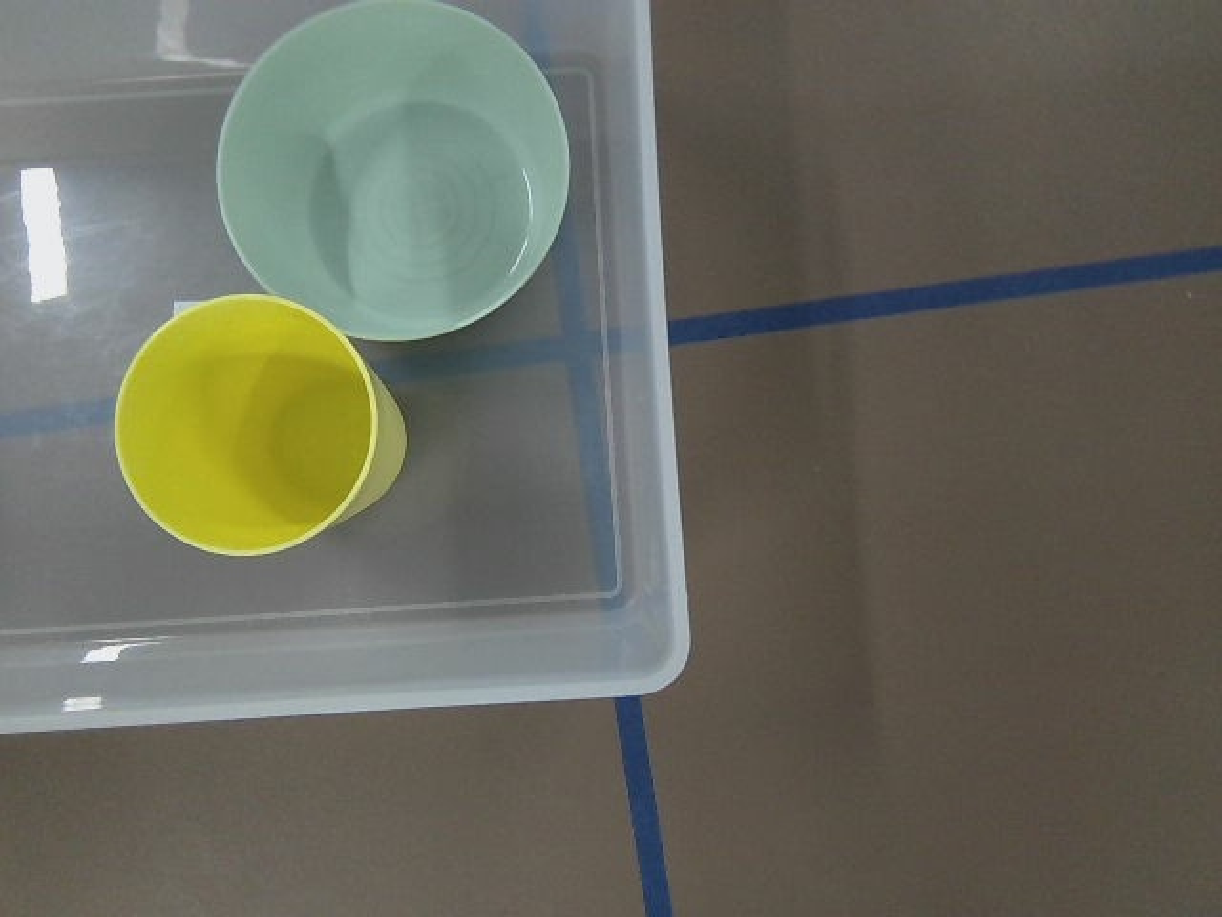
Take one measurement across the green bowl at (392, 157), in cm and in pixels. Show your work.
Real size ≈ 12.3 cm
Edges: (218, 170), (568, 170)
Size in the image = 568 - 218 = 350 px
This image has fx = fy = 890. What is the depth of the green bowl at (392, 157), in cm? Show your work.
Distance from the camera = focal length × real size / size in the image = 890 × 12.3 / 350 = 31.3 cm
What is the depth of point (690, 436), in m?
0.342
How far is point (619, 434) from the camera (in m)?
0.339
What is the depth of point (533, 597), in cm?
33.7
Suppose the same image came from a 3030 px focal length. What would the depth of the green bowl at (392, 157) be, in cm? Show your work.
Distance from the camera = focal length × real size / size in the image = 3030 × 12.3 / 350 = 106.5 cm
